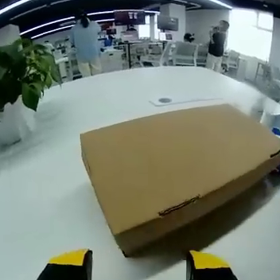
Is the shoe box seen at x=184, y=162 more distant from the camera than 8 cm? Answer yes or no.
yes
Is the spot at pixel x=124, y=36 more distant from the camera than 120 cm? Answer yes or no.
yes
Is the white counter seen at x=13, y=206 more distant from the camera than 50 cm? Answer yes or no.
no
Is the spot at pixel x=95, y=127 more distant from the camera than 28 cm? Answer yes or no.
yes
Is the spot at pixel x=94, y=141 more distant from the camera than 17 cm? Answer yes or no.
yes
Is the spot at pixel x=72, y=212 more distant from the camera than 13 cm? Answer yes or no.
yes
